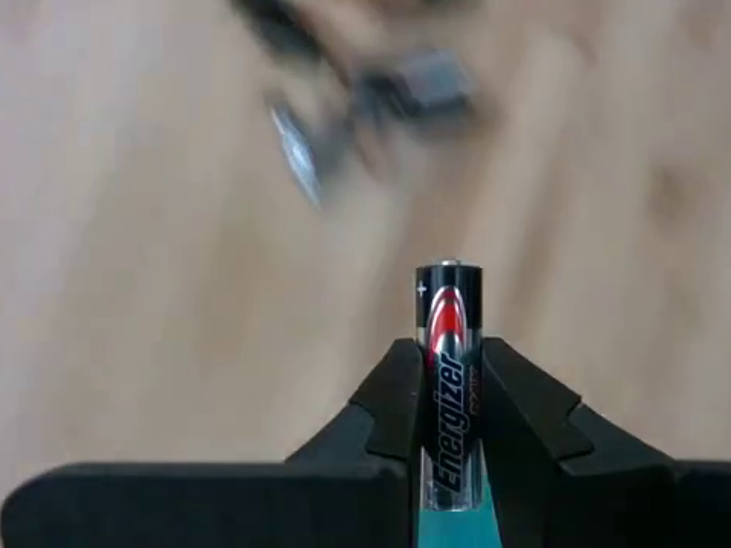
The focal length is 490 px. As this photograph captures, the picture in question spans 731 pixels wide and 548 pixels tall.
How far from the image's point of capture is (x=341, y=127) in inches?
9.55

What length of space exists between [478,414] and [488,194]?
7.31 inches

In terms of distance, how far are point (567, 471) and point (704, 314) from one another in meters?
0.296

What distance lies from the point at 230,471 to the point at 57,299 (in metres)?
0.227

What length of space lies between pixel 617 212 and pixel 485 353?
0.222 m

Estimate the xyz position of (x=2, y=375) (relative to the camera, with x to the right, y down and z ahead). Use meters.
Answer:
(-0.155, 0.043, 0.223)

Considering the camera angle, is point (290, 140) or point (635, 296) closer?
point (290, 140)

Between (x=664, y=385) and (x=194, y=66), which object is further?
(x=664, y=385)

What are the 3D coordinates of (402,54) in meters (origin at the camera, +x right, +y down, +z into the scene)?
(0.019, -0.110, 0.246)

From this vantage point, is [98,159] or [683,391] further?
[683,391]

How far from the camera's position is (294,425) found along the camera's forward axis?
24.6 cm

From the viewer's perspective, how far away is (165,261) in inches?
9.14

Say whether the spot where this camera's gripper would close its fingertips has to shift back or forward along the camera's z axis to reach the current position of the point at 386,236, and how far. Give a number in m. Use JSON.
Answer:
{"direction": "forward", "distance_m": 0.141}

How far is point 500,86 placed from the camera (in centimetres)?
25.6

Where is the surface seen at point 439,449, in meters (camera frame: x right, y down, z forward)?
(0.014, 0.032, 0.090)

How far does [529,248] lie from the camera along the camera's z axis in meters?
0.263

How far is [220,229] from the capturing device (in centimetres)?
23.5

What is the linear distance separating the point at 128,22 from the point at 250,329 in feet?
0.479

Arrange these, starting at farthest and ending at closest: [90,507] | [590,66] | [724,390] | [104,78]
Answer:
1. [724,390]
2. [590,66]
3. [104,78]
4. [90,507]

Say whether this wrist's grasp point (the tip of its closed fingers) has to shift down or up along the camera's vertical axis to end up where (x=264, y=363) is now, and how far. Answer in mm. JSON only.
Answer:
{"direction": "down", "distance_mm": 23}

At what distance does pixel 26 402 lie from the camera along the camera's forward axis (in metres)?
0.225

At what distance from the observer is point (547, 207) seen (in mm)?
264

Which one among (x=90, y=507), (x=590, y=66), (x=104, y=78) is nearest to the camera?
(x=90, y=507)

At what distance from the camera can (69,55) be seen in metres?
0.222

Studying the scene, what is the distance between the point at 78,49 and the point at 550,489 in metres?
0.250

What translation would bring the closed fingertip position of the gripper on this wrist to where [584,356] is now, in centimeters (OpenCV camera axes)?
(10.6, 2.8, 16.5)

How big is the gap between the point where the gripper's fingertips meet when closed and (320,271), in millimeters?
144
